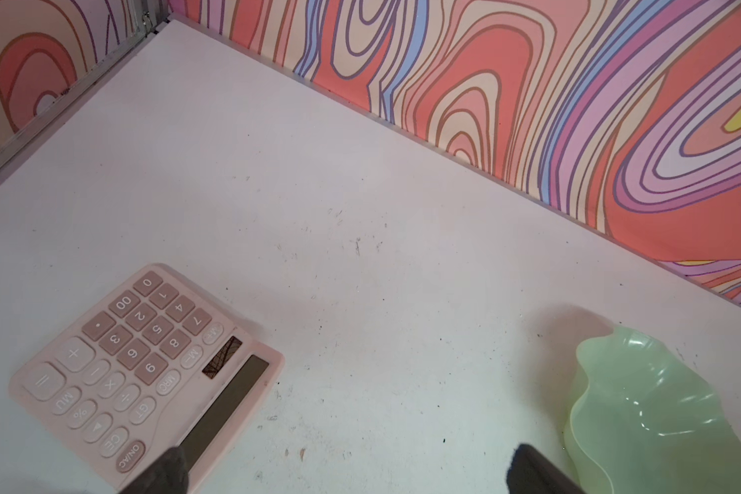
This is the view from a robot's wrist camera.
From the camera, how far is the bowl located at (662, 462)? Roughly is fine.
37 cm

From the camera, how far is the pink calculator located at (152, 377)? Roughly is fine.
23 cm

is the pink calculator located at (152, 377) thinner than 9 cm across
no

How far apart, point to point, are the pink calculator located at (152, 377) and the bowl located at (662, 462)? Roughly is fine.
52 cm

